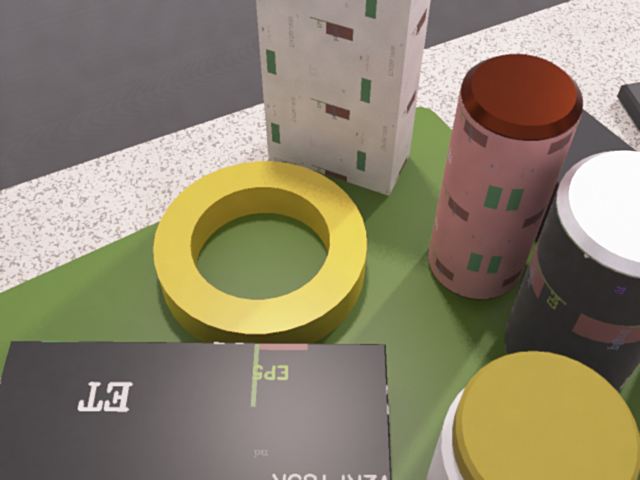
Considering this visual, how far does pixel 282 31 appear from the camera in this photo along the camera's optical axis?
41.1 centimetres

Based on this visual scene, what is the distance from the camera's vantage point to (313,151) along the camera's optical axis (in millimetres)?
475

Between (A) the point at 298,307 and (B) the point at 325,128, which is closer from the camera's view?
(A) the point at 298,307

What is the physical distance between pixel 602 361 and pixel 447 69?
25.9cm

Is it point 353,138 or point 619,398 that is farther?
point 353,138

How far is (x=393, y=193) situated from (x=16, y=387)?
0.781 ft

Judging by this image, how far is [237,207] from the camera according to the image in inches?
18.14

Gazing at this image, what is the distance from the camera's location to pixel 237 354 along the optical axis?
373 mm

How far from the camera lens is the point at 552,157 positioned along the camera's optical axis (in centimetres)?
34.2

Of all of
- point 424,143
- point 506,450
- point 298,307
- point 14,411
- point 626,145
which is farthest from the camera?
point 424,143

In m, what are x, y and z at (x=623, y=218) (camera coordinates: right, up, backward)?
(0.121, 0.009, -0.314)

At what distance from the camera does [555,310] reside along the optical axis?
1.137 ft

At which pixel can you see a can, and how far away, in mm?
(586, 272), 316 mm

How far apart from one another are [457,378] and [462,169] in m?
0.113

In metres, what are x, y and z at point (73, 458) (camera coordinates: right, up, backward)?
(-0.107, -0.095, -0.343)

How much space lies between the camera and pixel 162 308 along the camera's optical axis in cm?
43.1

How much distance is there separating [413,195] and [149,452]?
0.730ft

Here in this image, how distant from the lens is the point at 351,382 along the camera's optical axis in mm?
364
